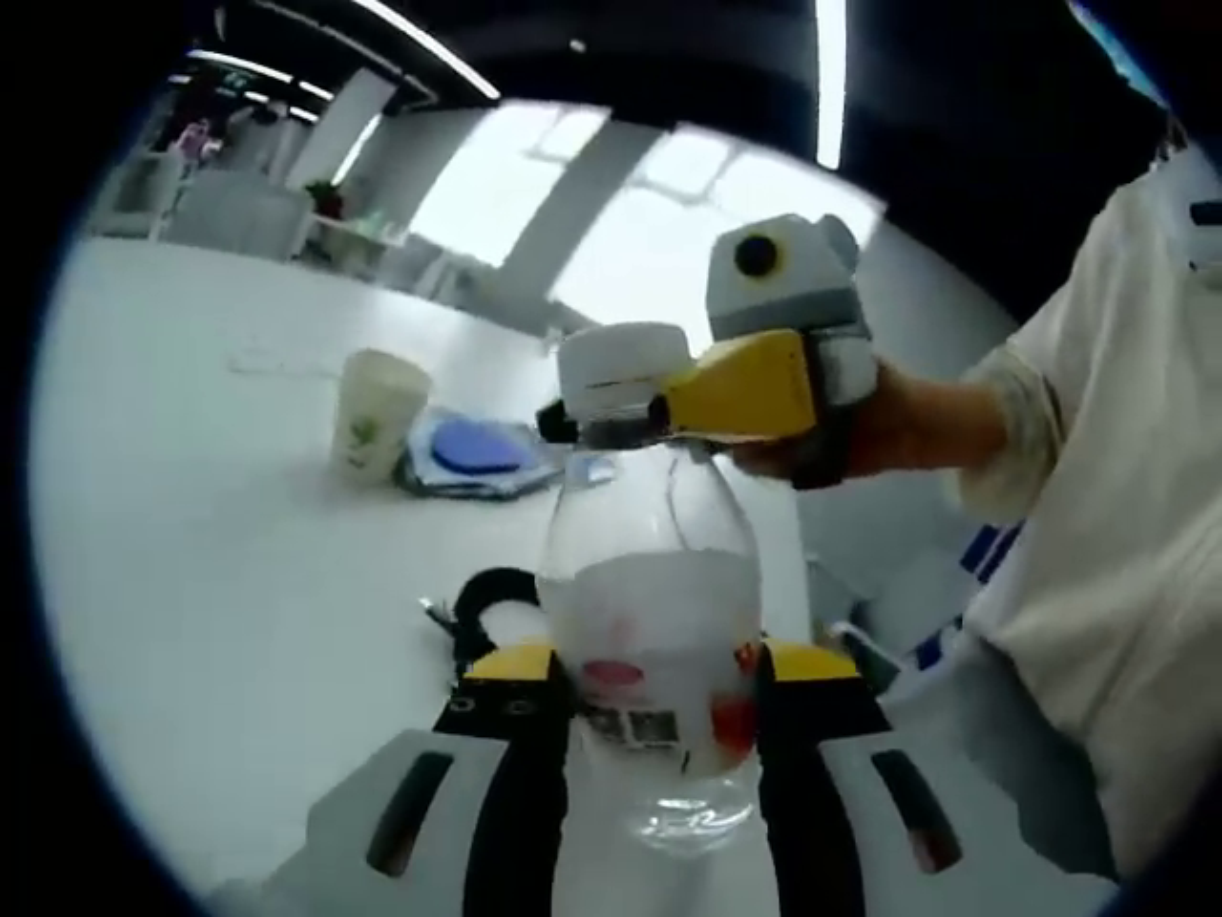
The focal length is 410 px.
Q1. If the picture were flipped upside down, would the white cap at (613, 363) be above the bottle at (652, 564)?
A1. no

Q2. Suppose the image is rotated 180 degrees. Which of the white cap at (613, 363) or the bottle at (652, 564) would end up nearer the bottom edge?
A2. the white cap

